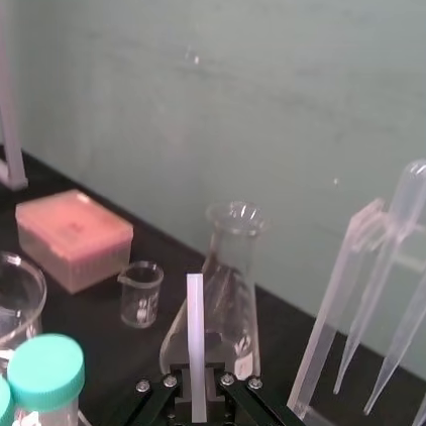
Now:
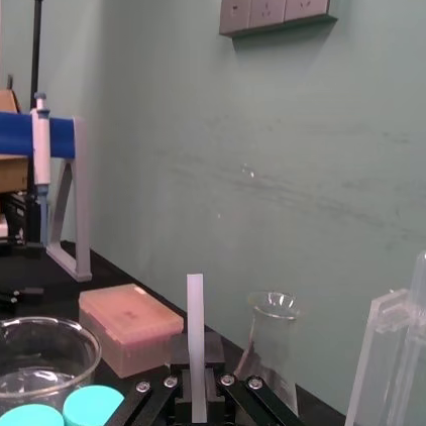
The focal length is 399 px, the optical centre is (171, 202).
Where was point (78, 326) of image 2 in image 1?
[17, 260]
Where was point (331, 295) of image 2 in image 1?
[276, 186]
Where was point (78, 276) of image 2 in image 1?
[11, 183]
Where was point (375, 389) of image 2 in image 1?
[342, 302]
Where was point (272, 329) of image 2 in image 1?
[234, 245]
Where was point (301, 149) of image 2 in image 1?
[250, 31]
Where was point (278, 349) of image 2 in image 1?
[240, 264]
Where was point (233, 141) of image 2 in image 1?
[175, 21]
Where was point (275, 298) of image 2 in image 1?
[236, 209]
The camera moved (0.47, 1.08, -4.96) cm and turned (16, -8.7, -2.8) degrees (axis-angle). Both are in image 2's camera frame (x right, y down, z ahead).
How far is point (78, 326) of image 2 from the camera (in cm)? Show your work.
In image 1: (17, 260)
Lens distortion: small
With the camera's turn undone = (17, 260) rotated by (-16, 8.7, 2.8) degrees = (69, 369)
Shift in y = 369 - 326 = 43 px
Pixels from centre = 369 - 202 = 167 px
Depth = (focal length * move down - pixels from centre * move ahead) / shift = (399 * 1.08 - 167 * (-4.96)) / 43 = (430.92 - (-828.32)) / 43 = 1259.24 / 43 = 29.3 cm
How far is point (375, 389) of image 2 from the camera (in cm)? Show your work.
In image 1: (342, 302)
Lens distortion: small
With the camera's turn undone = (342, 302) rotated by (-16, 8.7, 2.8) degrees = (439, 462)
Shift in y = 462 - 389 = 73 px
Pixels from centre = 462 - 202 = 260 px
Depth = (focal length * move down - pixels from centre * move ahead) / shift = (399 * 1.08 - 260 * (-4.96)) / 73 = (430.92 - (-1289.6)) / 73 = 1720.52 / 73 = 23.6 cm
